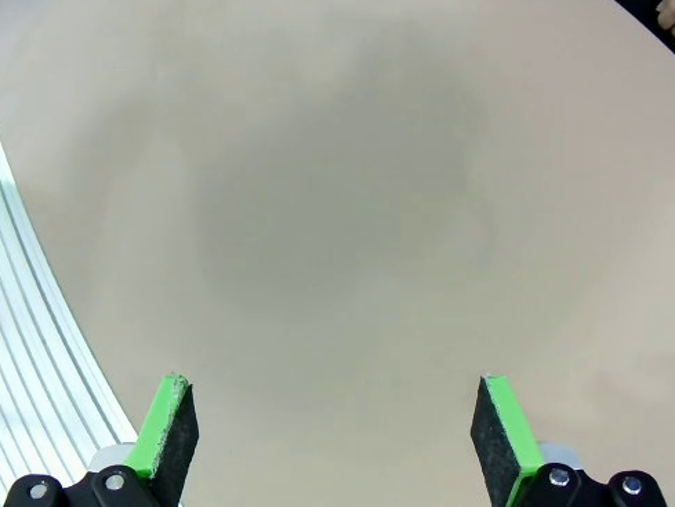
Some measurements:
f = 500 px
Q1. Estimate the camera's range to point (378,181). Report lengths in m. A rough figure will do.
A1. About 0.39 metres.

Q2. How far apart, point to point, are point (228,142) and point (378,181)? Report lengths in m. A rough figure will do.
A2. About 0.14 metres.

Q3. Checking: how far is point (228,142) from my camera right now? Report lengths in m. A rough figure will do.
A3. About 0.42 metres.

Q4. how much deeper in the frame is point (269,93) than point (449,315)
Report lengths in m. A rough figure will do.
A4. About 0.07 metres.

